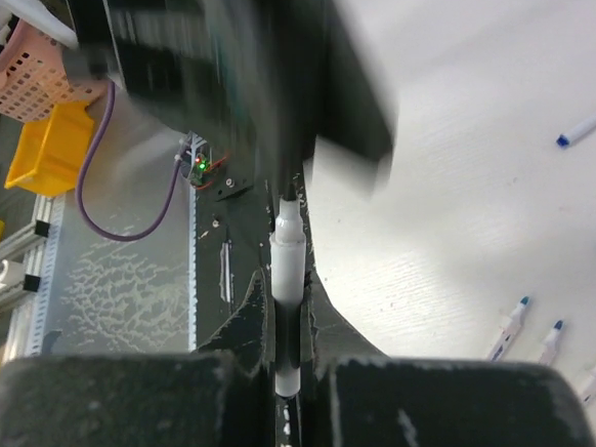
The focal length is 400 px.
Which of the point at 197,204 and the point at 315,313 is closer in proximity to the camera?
the point at 315,313

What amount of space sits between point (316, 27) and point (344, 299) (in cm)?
31.2

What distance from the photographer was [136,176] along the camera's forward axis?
632 millimetres

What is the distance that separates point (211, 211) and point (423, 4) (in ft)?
1.101

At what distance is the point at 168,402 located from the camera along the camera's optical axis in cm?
3.2

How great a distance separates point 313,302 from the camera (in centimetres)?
10.8

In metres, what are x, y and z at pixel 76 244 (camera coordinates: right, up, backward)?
(-0.375, -0.036, -0.669)

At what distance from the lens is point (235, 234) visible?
1.532ft

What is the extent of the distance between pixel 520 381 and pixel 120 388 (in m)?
0.034

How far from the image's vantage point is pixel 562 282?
278 mm

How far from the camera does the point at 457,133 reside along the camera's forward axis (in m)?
0.360

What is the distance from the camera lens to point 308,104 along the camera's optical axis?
0.253ft

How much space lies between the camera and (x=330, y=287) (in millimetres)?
380

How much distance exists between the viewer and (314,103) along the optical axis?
81mm

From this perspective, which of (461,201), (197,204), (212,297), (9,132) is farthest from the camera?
(9,132)

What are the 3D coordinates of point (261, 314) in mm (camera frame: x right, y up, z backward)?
(-9, -23, -100)

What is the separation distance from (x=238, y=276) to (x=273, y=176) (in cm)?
38.0

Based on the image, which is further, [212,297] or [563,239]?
[212,297]

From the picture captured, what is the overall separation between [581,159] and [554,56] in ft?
0.321

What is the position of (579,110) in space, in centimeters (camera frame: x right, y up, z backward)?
(21.8, 8.8, -31.0)

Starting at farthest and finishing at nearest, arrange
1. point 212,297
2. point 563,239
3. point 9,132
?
point 9,132 > point 212,297 > point 563,239

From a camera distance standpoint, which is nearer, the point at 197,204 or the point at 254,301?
the point at 254,301

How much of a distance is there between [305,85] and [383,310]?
292 mm
